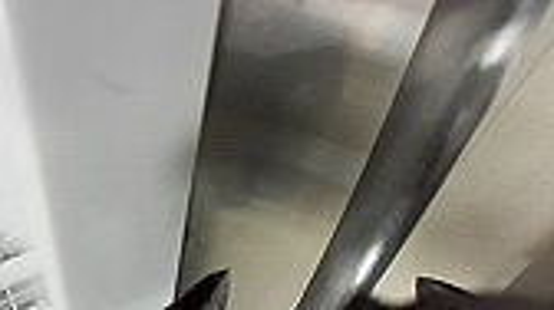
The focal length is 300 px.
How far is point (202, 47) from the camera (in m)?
0.084
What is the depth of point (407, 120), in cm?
13.4
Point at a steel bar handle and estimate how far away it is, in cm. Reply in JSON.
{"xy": [413, 150], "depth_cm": 13.9}
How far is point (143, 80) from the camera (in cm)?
8.1
